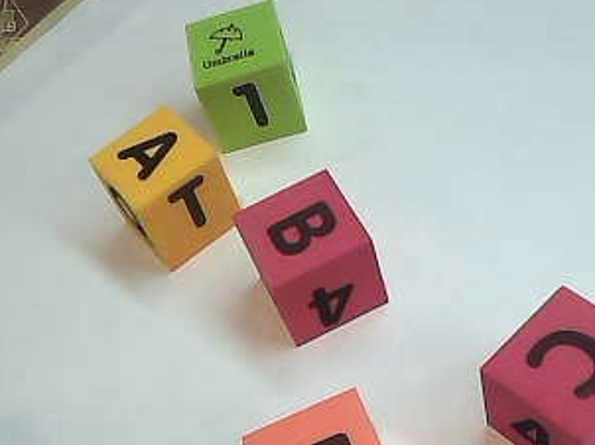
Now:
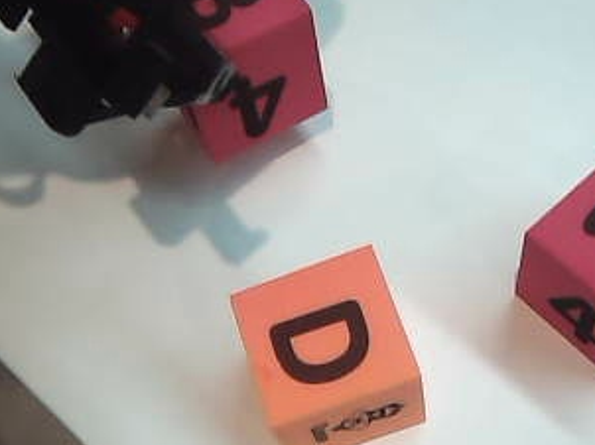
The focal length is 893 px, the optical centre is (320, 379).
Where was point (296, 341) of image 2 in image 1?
out of view
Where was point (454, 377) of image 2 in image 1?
out of view
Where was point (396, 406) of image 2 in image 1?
out of view
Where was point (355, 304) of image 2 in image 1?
[344, 436]
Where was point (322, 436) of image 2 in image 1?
out of view
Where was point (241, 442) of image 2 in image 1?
out of view
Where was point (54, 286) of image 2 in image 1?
out of view
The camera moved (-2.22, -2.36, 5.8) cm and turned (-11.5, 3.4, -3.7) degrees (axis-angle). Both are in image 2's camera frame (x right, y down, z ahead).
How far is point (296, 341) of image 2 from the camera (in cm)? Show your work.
In image 1: out of view, so can't triangulate
Estimated depth ≈ 28.9 cm
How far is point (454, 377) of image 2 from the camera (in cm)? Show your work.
In image 1: out of view, so can't triangulate
Estimated depth ≈ 33.1 cm
